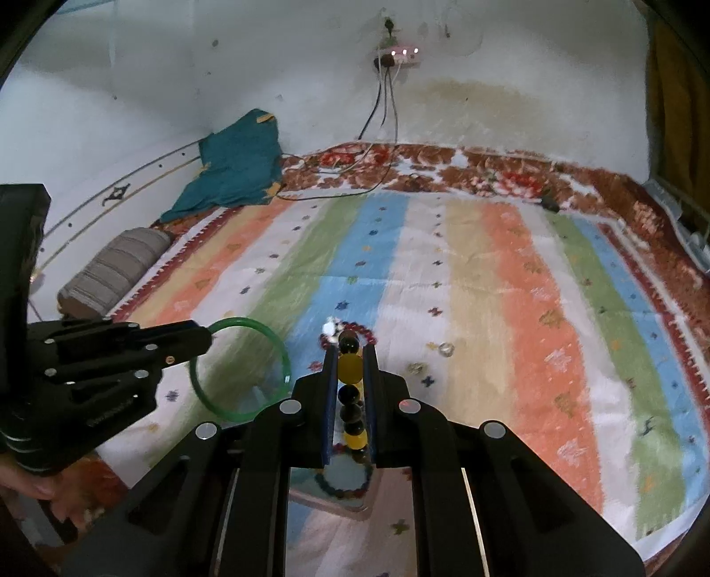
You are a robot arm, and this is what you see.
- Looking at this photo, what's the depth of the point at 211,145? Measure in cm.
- Roughly 101.7 centimetres
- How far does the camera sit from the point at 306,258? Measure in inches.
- Roughly 21.0 inches
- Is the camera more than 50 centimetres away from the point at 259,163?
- Yes
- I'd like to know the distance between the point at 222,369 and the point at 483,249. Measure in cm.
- Roughly 50.3 centimetres
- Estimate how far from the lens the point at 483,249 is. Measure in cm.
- Roughly 49.4 centimetres
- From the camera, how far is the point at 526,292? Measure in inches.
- Roughly 15.3 inches
